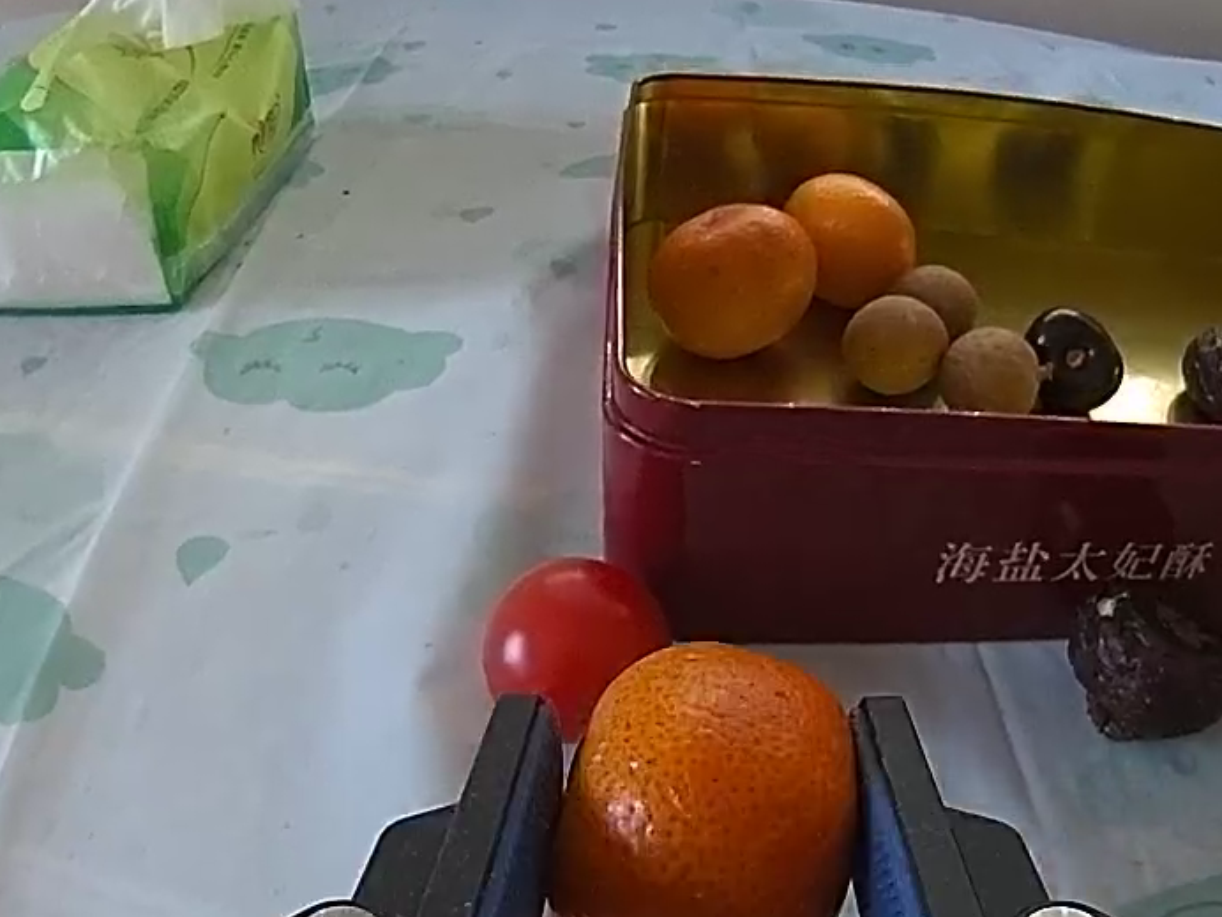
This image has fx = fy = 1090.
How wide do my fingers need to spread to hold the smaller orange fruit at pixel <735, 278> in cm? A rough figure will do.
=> About 4 centimetres
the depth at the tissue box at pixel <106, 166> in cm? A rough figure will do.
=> About 26 centimetres
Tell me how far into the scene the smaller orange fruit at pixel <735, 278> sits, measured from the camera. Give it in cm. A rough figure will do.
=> About 26 centimetres
